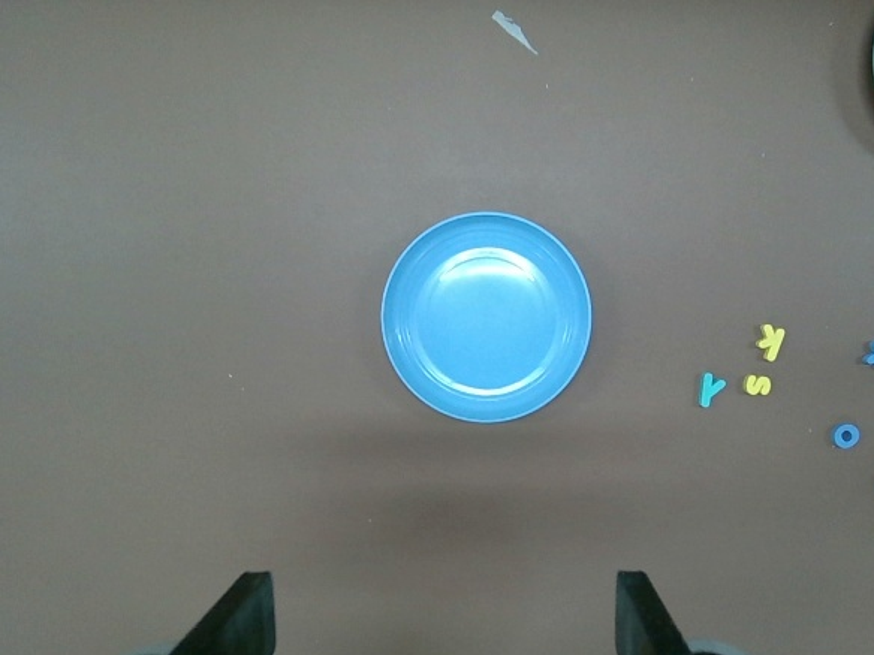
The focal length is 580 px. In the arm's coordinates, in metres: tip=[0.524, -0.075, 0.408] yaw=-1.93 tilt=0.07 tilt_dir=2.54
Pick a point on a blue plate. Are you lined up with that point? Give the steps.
Blue plate: pixel (487, 307)
Where the gripper would land: (479, 366)
Offset right in the image ≈ 0.008 m
Offset up in the image ≈ 0.058 m
Image right, in the arm's axes = (cos(yaw), sin(yaw)) = (cos(-1.93), sin(-1.93)) = (-0.352, -0.936)
Image up, in the arm's axes = (-sin(yaw), cos(yaw)) = (0.936, -0.352)
Move = offset right × image right + offset up × image up = 0.008 × (-0.352, -0.936) + 0.058 × (0.936, -0.352) = (0.051, -0.028) m
New position = tip + move = (0.524, -0.075) + (0.051, -0.028) = (0.575, -0.103) m
Length of the move = √(0.051² + (-0.028)²) = 0.058 m
Lined up (within 0.02 m)? 0.058 ≥ 0.02, so no
